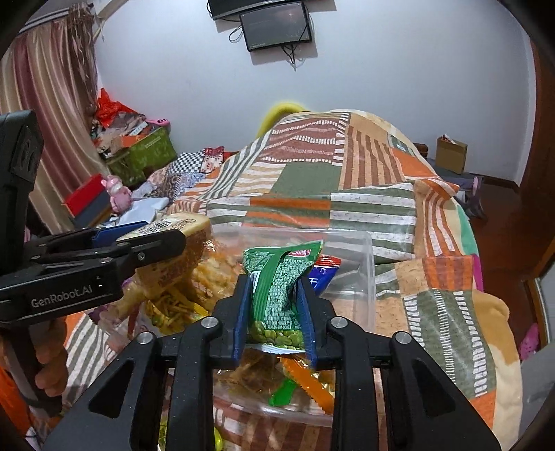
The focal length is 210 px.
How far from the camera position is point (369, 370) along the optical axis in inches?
1.94

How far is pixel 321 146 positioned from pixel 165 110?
5.229ft

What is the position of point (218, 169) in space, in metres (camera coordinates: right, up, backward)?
(-0.134, 0.155, -0.521)

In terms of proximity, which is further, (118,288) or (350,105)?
(350,105)

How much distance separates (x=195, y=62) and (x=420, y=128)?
1.62 meters

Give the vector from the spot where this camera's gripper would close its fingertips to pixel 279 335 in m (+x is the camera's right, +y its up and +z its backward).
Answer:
(0.003, -0.014, 0.036)

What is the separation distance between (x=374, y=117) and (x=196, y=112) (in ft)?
4.44

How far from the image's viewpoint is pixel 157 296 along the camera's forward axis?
0.13 metres

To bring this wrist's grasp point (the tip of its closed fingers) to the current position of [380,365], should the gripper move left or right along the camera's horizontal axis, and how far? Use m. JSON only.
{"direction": "right", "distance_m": 0.039}

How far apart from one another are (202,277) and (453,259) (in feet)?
0.83

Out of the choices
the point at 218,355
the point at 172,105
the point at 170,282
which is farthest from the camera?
the point at 172,105

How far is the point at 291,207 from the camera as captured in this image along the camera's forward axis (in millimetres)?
293

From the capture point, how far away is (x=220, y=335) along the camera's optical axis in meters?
0.07

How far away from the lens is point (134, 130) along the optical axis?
4.456ft

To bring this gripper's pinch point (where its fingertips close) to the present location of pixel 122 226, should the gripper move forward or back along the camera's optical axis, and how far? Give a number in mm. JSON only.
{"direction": "forward", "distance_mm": 24}

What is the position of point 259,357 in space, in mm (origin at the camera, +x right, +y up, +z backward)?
(-8, -80, -117)

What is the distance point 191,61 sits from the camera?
1.09 metres

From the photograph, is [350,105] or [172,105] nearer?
[350,105]

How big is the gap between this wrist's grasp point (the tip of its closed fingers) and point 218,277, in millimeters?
43

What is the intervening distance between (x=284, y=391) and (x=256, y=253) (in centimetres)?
8.8

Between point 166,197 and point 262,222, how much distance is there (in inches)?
29.44

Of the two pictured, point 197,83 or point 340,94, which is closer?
point 340,94

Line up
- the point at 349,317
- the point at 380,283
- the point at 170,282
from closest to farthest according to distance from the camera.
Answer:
the point at 170,282 < the point at 349,317 < the point at 380,283

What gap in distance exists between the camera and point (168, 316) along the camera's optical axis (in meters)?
0.13

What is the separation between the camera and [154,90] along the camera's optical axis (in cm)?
127.0

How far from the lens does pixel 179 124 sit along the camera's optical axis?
4.850ft

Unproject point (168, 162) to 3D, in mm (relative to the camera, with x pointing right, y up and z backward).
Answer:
(-843, 549, -1544)
